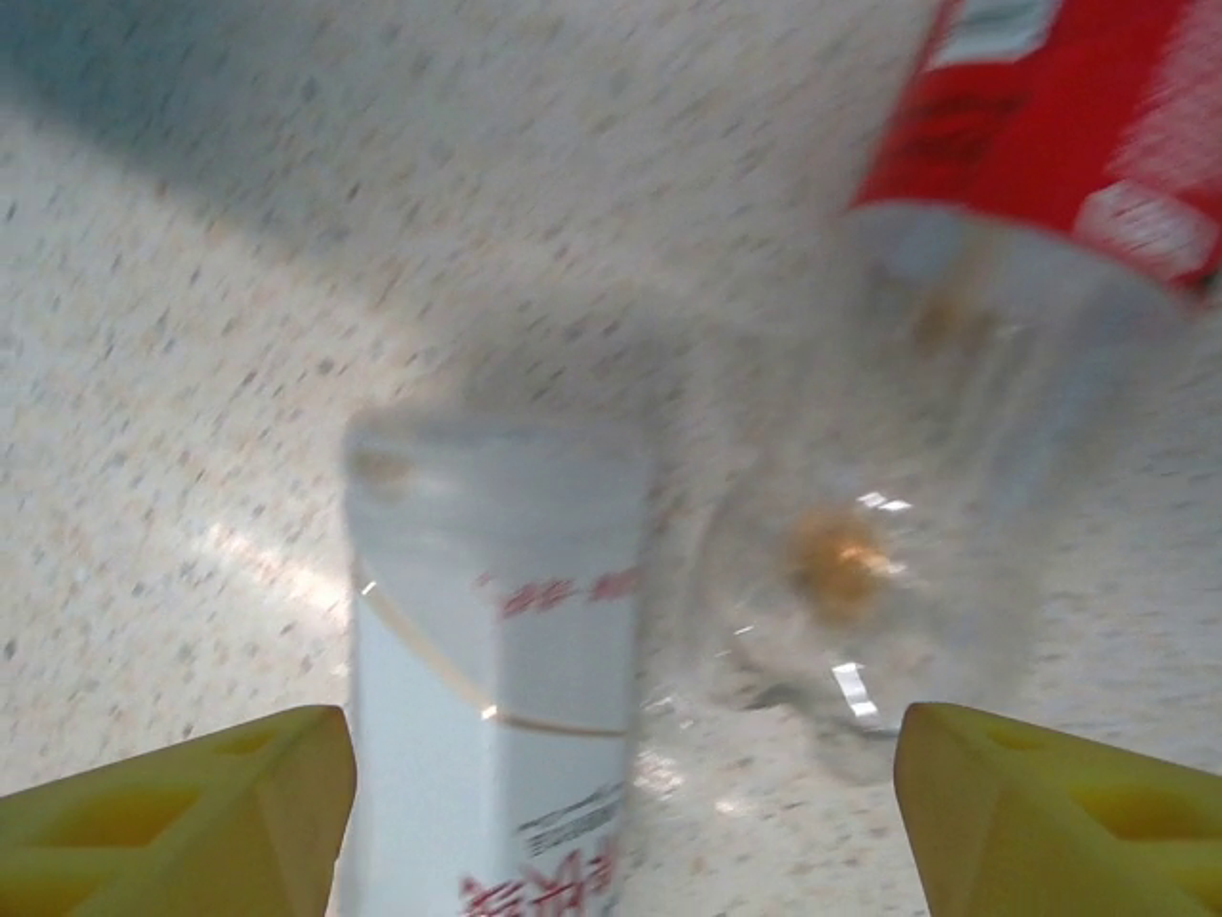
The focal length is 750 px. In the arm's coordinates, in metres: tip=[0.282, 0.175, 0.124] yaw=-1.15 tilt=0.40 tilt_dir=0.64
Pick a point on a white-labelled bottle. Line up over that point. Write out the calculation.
White-labelled bottle: pixel (497, 650)
Spot straight below the gripper: (659, 566)
Offset right in the image ≈ -0.028 m
Offset up in the image ≈ -0.003 m
Image right, in the arm's axes = (cos(yaw), sin(yaw)) = (cos(-1.15), sin(-1.15)) = (0.408, -0.913)
Image up, in the arm's axes = (-sin(yaw), cos(yaw)) = (0.913, 0.408)
Move = offset right × image right + offset up × image up = -0.028 × (0.408, -0.913) + (-0.003) × (0.913, 0.408) = (-0.014, 0.024) m
Goal = tip + move = (0.282, 0.175) + (-0.014, 0.024) = (0.268, 0.199) m
Distance to move = √((-0.014)² + 0.024²) = 0.028 m
Lined up already (within 0.02 m)? 0.028 ≥ 0.02, so no
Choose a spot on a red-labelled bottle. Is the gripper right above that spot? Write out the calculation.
Red-labelled bottle: pixel (1032, 115)
Spot straight below the gripper: (659, 566)
Offset right in the image ≈ 0.065 m
Offset up in the image ≈ 0.091 m
Image right, in the arm's axes = (cos(yaw), sin(yaw)) = (cos(-1.15), sin(-1.15)) = (0.408, -0.913)
Image up, in the arm's axes = (-sin(yaw), cos(yaw)) = (0.913, 0.408)
Move = offset right × image right + offset up × image up = 0.065 × (0.408, -0.913) + 0.091 × (0.913, 0.408) = (0.110, -0.022) m
Goal = tip + move = (0.282, 0.175) + (0.110, -0.022) = (0.392, 0.153) m
Distance to move = √(0.110² + (-0.022)²) = 0.112 m
Lined up (within 0.02 m)? 0.112 ≥ 0.02, so no
